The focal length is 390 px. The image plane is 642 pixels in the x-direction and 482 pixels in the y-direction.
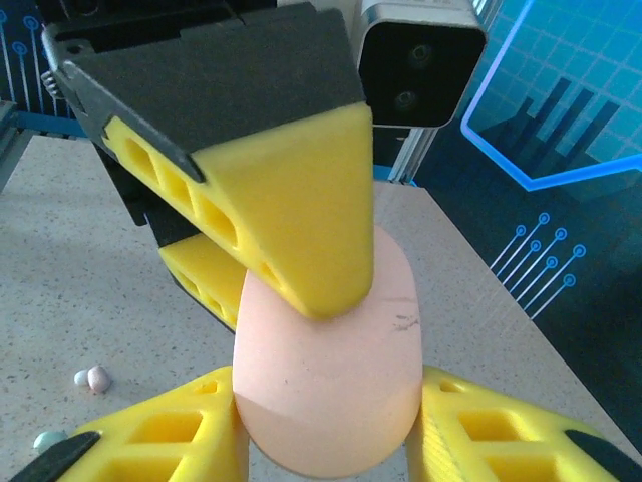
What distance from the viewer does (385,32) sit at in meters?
0.12

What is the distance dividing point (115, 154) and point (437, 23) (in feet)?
0.33

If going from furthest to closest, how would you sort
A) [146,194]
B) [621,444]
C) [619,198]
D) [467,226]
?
[467,226]
[619,198]
[621,444]
[146,194]

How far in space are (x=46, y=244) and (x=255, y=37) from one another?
0.45 m

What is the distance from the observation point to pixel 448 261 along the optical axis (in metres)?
0.65

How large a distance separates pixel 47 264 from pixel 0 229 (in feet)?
0.24

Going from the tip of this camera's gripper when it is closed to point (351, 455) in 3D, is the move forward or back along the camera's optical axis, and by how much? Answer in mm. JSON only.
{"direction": "back", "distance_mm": 17}

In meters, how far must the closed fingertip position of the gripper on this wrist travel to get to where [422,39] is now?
0.11

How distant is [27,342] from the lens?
1.102 ft

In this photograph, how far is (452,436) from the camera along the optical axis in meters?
0.06

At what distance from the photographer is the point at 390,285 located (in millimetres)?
88

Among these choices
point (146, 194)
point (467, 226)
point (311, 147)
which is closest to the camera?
point (311, 147)

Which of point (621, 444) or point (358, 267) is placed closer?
point (358, 267)

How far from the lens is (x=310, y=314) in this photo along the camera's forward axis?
0.08m

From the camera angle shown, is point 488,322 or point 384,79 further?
point 488,322

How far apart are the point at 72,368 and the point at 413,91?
1.152 feet

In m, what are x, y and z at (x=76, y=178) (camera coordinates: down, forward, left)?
(-0.090, 0.522, 0.330)

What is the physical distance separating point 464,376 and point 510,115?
445 millimetres

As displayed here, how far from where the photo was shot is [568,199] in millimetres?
557

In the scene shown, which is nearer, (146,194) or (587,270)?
(146,194)

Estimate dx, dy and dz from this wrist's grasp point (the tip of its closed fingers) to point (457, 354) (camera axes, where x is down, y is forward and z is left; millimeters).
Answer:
(102, 395, -168)

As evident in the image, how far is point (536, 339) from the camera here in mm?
560

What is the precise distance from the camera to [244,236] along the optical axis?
0.07 metres

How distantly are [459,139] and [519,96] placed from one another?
13.9cm

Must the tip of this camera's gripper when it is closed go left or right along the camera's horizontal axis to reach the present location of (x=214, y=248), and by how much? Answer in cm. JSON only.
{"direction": "left", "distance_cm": 3.7}

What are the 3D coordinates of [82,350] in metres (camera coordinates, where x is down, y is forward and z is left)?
(0.094, 0.346, 0.213)

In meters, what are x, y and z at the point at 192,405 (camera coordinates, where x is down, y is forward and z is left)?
(0.030, 0.072, 0.024)
